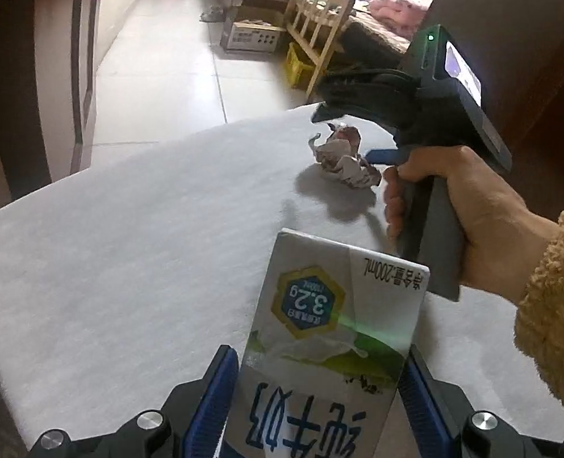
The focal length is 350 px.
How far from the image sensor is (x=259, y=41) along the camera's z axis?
1.70 meters

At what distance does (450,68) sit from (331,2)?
1.40 m

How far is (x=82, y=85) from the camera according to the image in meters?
0.76

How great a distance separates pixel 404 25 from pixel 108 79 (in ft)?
4.72

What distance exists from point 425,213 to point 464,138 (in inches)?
2.16

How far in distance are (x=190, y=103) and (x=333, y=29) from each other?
0.63m

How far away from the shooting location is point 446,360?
236mm

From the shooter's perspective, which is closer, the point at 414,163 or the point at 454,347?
the point at 414,163

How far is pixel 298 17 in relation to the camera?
5.171ft

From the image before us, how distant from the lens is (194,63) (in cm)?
153.8

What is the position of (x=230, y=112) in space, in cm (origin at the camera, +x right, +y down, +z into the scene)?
(-20.2, -44.6, 127.3)

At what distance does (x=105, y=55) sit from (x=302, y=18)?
1007 millimetres

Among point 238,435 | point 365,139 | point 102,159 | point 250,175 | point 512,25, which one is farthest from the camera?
point 102,159

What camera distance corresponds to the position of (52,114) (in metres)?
0.44

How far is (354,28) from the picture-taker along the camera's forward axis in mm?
1174

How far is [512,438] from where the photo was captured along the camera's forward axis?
5.2 cm

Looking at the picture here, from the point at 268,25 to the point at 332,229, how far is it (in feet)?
5.93

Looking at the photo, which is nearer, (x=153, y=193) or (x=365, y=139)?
(x=153, y=193)

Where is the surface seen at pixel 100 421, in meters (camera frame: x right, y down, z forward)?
(-0.104, 0.102, 0.151)

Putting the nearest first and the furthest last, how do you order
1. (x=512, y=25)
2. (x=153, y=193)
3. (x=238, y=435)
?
(x=238, y=435) → (x=153, y=193) → (x=512, y=25)

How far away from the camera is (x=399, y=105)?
198 mm

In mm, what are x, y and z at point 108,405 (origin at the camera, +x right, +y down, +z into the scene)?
(-100, 95, 159)

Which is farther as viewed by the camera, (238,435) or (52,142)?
(52,142)
